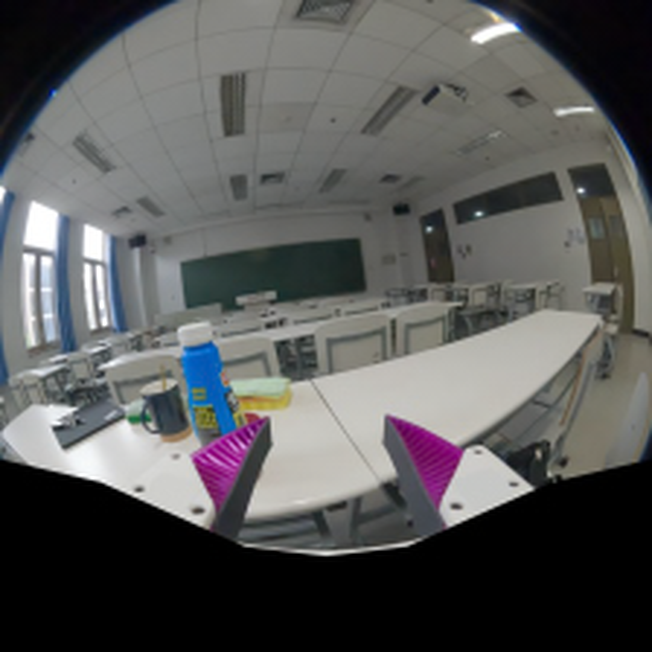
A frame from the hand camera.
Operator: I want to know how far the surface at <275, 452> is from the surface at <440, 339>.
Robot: About 59.5 inches.
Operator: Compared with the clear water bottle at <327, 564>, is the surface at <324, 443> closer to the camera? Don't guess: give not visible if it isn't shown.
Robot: not visible
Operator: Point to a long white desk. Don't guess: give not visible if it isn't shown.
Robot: <408, 394>
